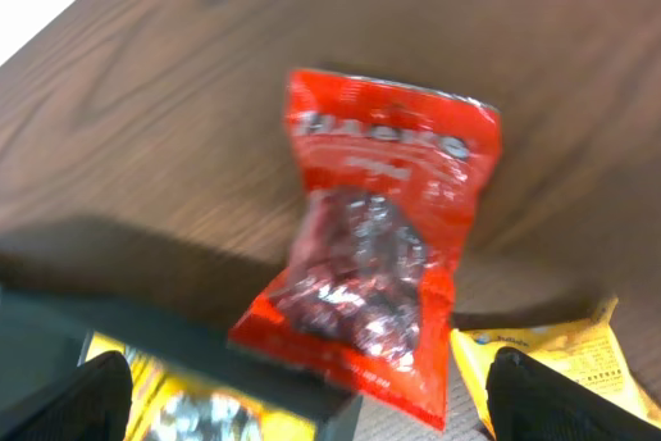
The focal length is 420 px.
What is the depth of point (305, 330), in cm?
19.6
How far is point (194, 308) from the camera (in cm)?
26.1
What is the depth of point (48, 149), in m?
0.32
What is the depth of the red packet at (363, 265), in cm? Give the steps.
Real size ≈ 15.6 cm
Endpoints: (336, 382), (407, 86)
Size in pixels = √((407 - 336)² + (382 - 86)²) = 304 px
Distance = focal length · real size / size in pixels = 420 · 15.6 / 304 = 21.6 cm
